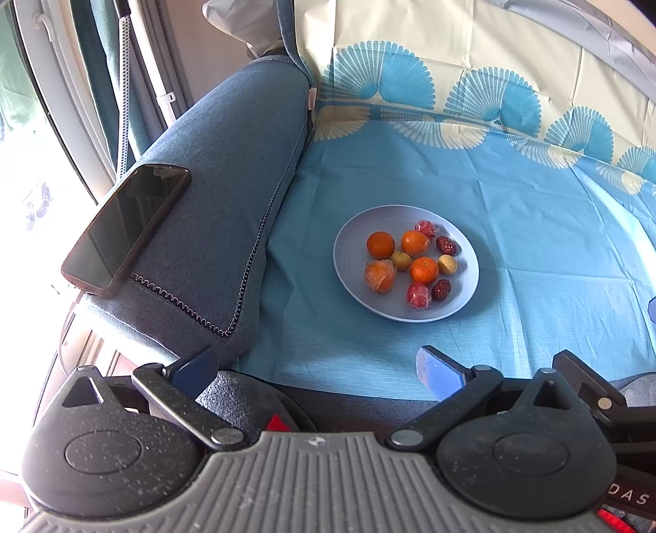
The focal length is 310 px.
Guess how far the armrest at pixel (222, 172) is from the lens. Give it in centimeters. 33.6 centimeters.
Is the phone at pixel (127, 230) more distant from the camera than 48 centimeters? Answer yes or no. No.
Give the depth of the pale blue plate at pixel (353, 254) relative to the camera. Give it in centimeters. 40.2 centimeters.
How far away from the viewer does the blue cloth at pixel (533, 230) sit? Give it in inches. 17.2 inches.
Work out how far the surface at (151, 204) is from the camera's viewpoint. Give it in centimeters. 26.2 centimeters.
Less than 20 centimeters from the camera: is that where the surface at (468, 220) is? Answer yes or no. No.
